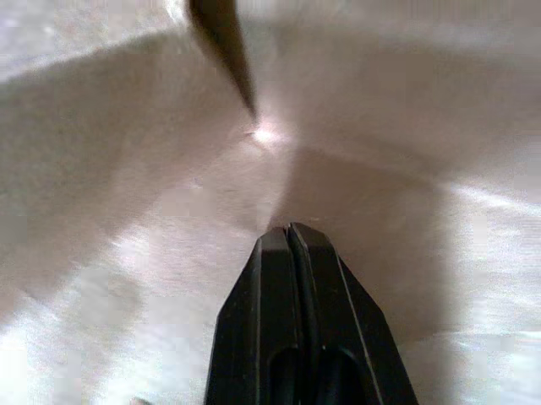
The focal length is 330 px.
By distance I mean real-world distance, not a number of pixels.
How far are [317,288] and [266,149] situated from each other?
0.05m

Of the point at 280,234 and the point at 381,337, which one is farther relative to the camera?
the point at 280,234

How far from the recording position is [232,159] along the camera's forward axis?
0.10m

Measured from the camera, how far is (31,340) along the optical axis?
102mm

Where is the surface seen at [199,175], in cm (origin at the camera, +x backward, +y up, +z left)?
(-10.2, 0.8, 2.1)

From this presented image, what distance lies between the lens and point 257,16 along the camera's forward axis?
73 mm

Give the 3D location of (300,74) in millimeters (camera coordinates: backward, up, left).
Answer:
(-82, 32, -8)

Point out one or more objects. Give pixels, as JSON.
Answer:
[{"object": "paper bag", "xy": [128, 212]}]

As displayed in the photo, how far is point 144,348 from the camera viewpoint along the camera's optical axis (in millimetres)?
98

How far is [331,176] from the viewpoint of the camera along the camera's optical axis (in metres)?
0.10

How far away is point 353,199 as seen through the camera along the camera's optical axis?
9.4 cm

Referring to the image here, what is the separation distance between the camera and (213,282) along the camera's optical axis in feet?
0.32

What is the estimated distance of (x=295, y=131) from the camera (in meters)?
0.10

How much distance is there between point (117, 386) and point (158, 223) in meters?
0.05

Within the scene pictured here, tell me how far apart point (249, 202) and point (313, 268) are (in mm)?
37

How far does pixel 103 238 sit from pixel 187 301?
3.2 cm

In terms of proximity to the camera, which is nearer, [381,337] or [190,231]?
[381,337]
